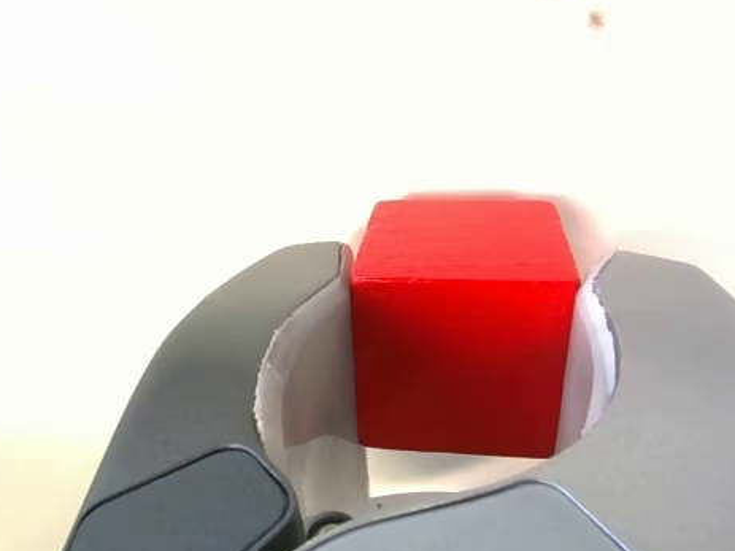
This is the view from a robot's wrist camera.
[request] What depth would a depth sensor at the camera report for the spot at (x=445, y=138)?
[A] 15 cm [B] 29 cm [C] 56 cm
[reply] A
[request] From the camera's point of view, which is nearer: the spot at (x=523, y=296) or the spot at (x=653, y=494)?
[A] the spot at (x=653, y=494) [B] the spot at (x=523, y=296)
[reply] A
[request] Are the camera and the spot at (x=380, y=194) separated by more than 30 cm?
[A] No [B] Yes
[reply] A
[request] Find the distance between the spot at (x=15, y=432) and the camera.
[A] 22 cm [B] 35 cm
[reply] A
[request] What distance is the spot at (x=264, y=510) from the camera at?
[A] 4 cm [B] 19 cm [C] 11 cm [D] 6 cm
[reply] D
